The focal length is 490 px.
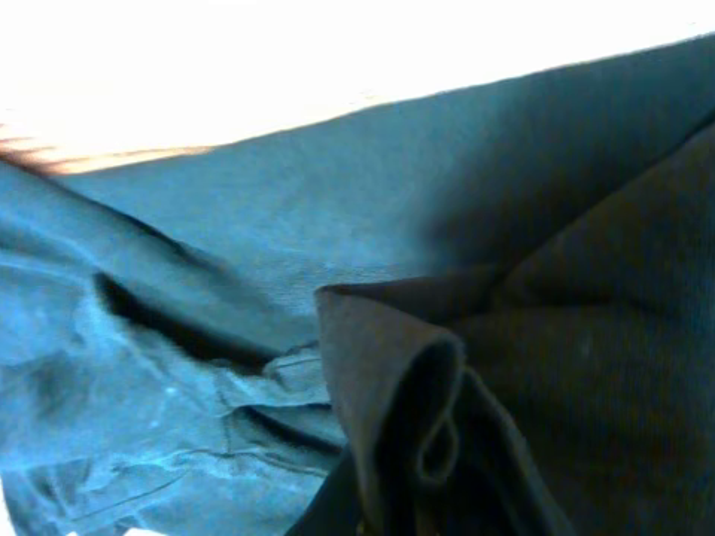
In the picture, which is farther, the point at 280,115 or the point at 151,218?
the point at 151,218

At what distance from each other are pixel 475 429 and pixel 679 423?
0.06 metres

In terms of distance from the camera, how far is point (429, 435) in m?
0.07

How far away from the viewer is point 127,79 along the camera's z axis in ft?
0.56

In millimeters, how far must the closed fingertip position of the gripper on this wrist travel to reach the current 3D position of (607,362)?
52

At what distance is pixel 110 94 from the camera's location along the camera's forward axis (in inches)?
6.85

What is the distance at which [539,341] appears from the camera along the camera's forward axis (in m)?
0.11

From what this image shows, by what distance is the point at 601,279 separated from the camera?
0.11 meters

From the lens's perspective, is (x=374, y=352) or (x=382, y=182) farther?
(x=382, y=182)

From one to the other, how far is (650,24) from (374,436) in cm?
10.7

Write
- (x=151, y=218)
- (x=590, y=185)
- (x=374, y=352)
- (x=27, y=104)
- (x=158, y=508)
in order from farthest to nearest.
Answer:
(x=158, y=508) → (x=27, y=104) → (x=151, y=218) → (x=590, y=185) → (x=374, y=352)

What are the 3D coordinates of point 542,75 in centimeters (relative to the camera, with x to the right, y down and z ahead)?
(4.6, -4.7, 11.4)

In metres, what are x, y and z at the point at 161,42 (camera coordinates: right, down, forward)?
(-0.062, -0.072, 0.159)

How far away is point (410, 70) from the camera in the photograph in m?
0.13

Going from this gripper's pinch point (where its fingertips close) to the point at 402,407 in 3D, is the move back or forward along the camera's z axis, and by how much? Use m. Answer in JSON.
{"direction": "back", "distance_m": 0.017}

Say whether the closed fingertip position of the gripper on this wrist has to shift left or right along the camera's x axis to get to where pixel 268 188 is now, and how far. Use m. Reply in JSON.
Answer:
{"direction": "left", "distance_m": 0.034}

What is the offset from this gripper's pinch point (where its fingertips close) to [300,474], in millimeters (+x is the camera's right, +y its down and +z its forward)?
(-26, 36, 71)

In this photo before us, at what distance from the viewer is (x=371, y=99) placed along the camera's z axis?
0.14 meters

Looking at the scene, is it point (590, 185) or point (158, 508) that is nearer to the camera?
point (590, 185)

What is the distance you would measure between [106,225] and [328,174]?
0.09 m

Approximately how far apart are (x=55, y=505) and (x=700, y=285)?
26.6 cm

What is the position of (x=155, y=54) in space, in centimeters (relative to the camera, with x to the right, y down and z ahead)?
(-6.5, -7.0, 16.1)

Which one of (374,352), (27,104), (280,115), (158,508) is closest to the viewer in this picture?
(374,352)

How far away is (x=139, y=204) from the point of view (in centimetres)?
17.0

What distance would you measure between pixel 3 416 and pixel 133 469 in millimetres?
57

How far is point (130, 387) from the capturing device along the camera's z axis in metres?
0.17

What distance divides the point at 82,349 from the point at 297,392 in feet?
0.32
